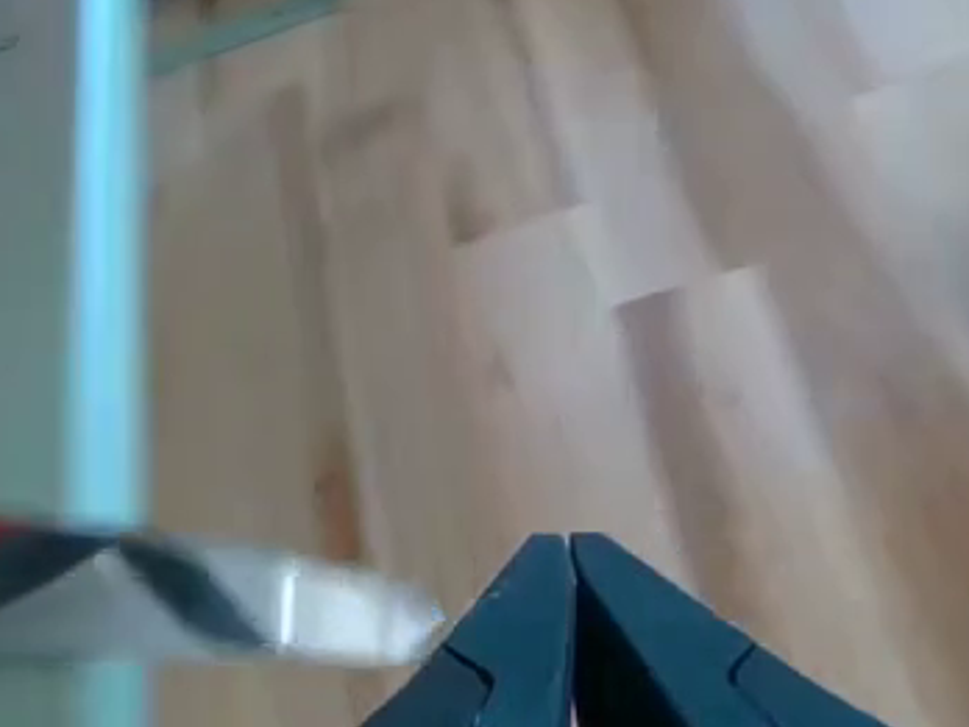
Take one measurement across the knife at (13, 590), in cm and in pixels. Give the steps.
Physical size ≈ 1.6 cm
Edge pixels: (11, 656), (17, 519)
Apparent size = √((17 - 11)² + (656 - 519)²) = 137 px
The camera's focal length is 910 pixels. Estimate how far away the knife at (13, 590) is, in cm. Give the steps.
Depth = focal length × physical size / apparent size = 910 × 1.6 / 137 = 10.6 cm
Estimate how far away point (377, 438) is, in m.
0.282
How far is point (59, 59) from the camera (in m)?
0.150
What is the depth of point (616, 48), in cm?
31.7
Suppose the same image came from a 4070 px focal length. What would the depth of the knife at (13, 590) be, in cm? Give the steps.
Depth = focal length × physical size / apparent size = 4070 × 1.6 / 137 = 47.5 cm
